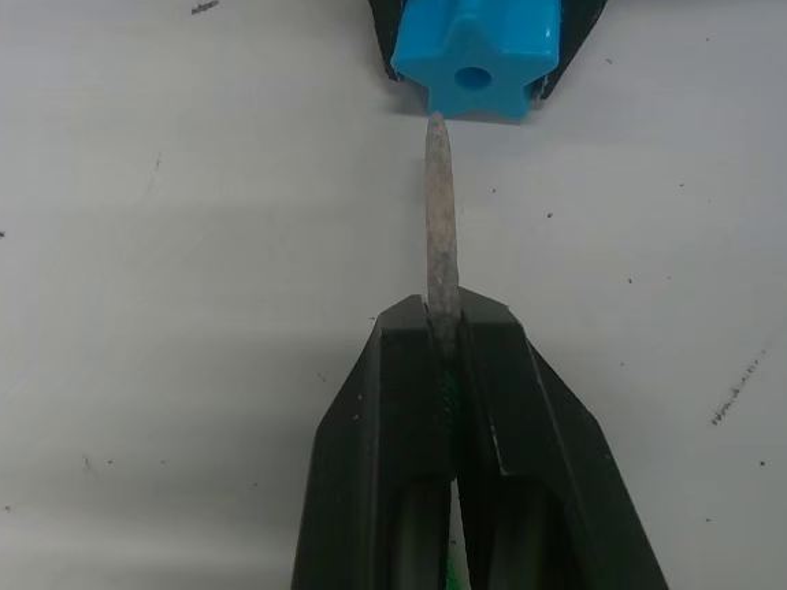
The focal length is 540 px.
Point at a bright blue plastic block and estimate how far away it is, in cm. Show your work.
Pixel: (478, 34)
Endpoints: (402, 20), (559, 28)
Apparent size = √((559 − 402)² + (28 − 20)²) = 157 px
Actual size ≈ 3.2 cm
Distance = focal length × actual size ÷ apparent size = 540 × 3.2 ÷ 157 = 11.0 cm
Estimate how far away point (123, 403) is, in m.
0.111
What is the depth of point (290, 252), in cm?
11.8
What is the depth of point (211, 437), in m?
0.107
